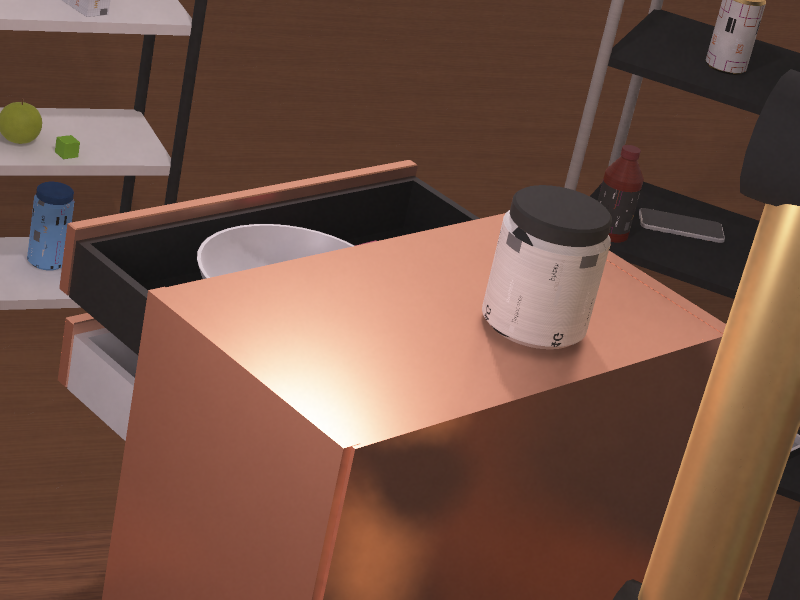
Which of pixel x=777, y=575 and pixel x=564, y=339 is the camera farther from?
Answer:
pixel x=777, y=575
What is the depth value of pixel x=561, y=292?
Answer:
1.50 m
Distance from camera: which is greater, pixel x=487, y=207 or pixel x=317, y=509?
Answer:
pixel x=487, y=207
